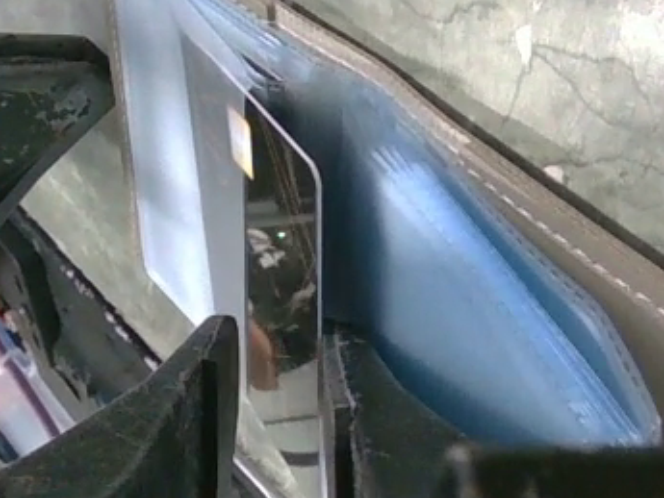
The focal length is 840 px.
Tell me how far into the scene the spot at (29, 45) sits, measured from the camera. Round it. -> 19 centimetres
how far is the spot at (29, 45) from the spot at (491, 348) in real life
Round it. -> 13 centimetres
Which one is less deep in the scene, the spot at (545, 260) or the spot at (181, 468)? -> The spot at (181, 468)
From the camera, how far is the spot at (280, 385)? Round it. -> 17 centimetres
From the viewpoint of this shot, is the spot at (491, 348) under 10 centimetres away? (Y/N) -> N
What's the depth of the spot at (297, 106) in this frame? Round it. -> 14 centimetres
